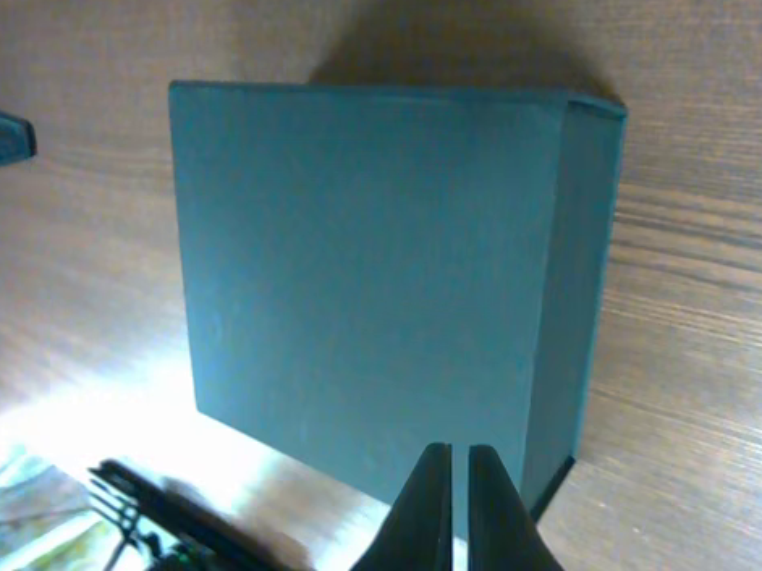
Query: How far is the box at (393, 209) from me, looking through this camera, in metres?
Result: 0.200 m
Query: Determine whether the box at (393, 209) is narrower than 0.51 m. (Y/N)
Result: Y
